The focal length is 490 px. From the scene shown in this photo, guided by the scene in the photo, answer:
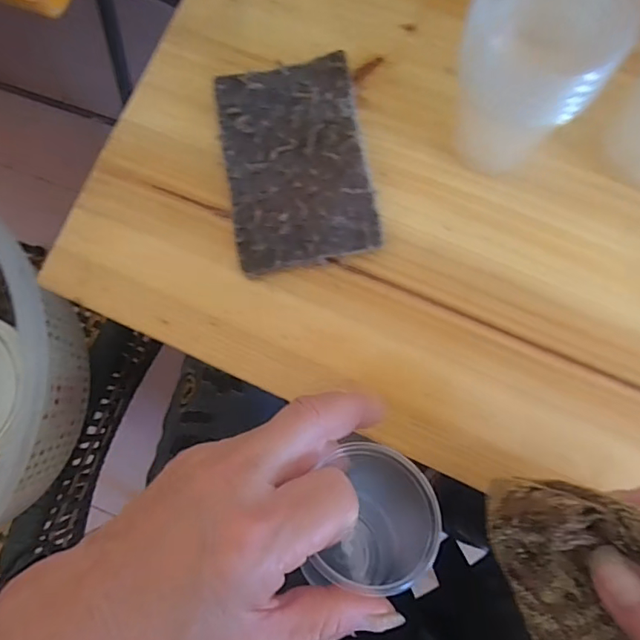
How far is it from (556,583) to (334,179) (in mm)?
220

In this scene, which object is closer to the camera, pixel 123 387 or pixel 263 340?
pixel 263 340

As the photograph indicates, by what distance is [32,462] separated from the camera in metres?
0.405

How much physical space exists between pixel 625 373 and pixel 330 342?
162mm

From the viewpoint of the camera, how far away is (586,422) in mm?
263

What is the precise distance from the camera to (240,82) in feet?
0.985

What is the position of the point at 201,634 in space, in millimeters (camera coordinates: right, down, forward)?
(-40, 107, 165)

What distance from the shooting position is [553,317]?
272mm

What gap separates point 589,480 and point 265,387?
0.181 metres

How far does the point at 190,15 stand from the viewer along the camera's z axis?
32.5cm

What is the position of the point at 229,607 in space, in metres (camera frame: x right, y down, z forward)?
(-0.031, 0.098, 0.166)

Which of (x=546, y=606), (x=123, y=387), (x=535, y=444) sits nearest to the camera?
(x=546, y=606)

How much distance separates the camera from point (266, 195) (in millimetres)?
289

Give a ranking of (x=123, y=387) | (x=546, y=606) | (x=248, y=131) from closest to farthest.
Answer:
(x=546, y=606) → (x=248, y=131) → (x=123, y=387)

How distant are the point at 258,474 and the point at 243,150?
198 mm

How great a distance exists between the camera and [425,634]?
31.0cm

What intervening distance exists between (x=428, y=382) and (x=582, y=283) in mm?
103

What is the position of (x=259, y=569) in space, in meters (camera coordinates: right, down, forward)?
(-0.020, 0.084, 0.165)

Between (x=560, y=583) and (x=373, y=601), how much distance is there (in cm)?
7.0

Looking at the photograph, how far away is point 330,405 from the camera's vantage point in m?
0.203

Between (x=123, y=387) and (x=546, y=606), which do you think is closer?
(x=546, y=606)

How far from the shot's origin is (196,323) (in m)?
0.293

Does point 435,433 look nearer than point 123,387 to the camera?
Yes
